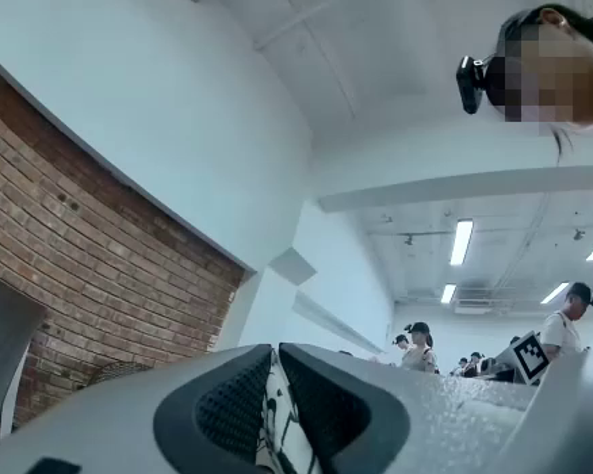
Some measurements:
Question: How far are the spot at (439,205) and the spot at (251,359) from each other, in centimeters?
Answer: around 325.1 cm

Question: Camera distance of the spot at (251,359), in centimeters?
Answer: around 9.0 cm

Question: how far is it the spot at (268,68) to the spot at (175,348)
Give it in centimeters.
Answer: around 237.9 cm

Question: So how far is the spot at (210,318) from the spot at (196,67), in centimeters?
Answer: around 163.2 cm

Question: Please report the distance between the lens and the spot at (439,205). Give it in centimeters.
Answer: around 258.2 cm

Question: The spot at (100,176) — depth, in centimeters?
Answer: around 70.4 cm

